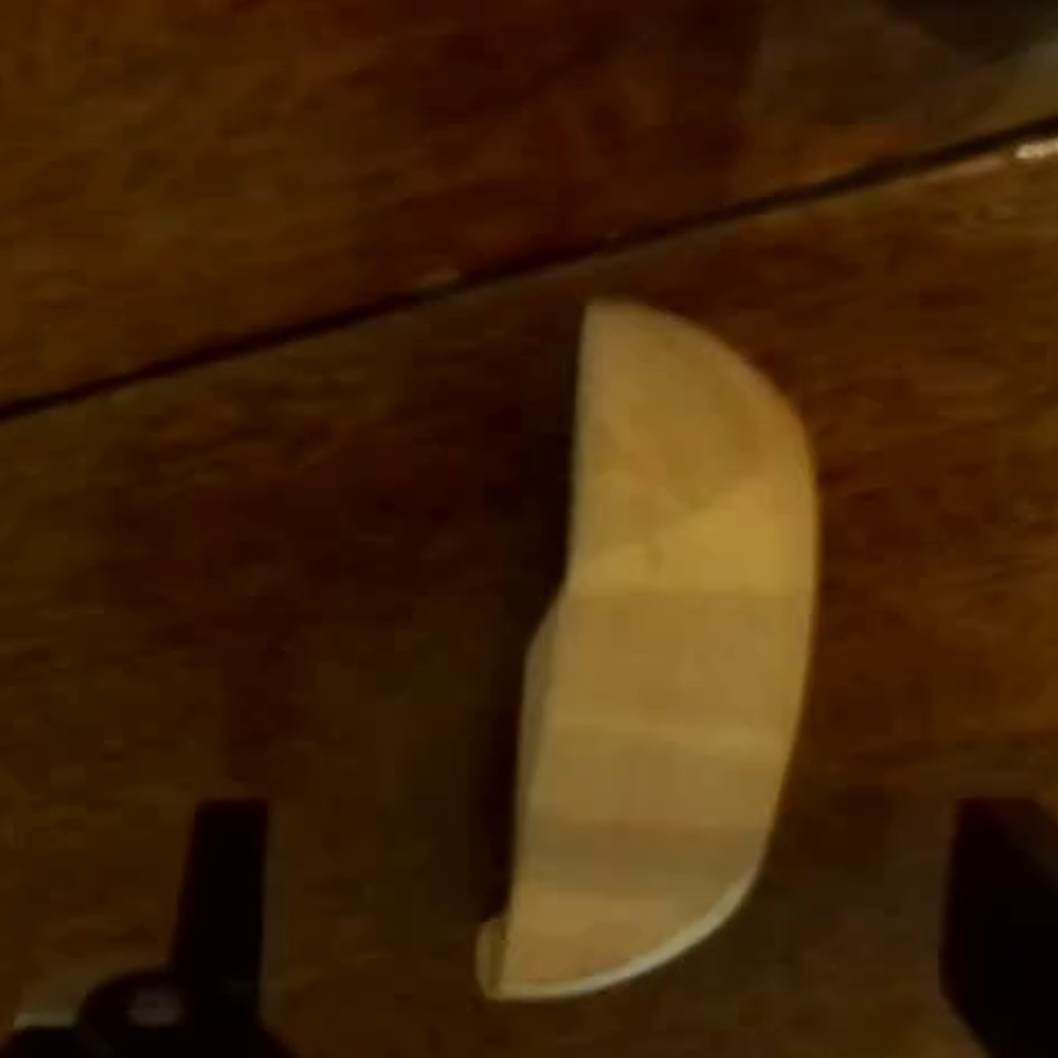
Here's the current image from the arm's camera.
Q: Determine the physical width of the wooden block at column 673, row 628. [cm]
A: 2.5 cm
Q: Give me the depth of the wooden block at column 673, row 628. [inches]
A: 5.7 in
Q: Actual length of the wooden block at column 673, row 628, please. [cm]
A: 6.1 cm
